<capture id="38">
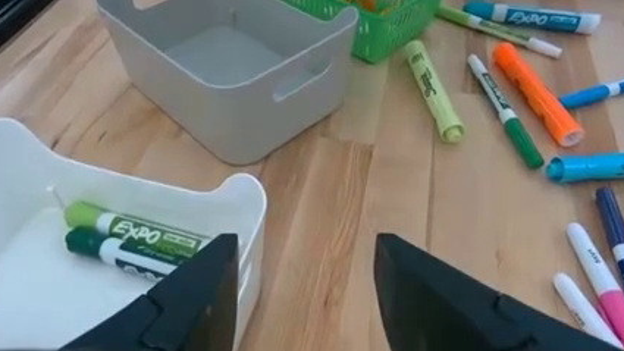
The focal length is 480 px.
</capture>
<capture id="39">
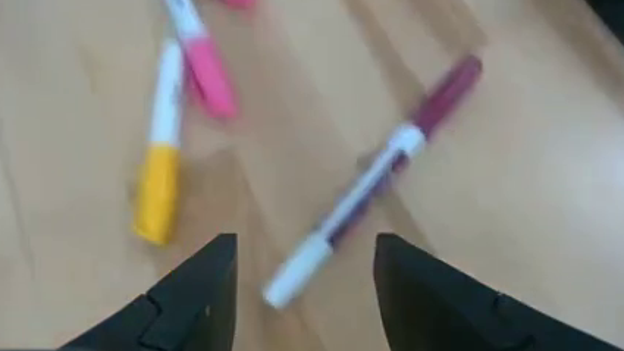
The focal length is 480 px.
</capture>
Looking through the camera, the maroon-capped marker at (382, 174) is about 19.0 cm away.
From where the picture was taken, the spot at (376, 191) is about 18.9 cm away.
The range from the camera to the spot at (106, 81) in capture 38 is 43.5 cm.
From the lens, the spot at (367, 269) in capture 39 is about 18.3 cm away.
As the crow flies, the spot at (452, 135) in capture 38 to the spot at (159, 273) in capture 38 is 23.4 cm.
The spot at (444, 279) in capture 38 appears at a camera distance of 8.4 cm.
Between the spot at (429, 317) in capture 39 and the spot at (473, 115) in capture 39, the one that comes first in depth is the spot at (429, 317) in capture 39.
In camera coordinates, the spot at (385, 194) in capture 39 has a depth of 19.5 cm.
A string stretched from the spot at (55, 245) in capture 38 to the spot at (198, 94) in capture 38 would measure 14.1 cm.
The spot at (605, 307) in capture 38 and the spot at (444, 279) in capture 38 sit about 24.9 cm from each other.
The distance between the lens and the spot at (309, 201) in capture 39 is 19.0 cm.
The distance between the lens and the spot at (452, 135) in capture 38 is 36.8 cm.
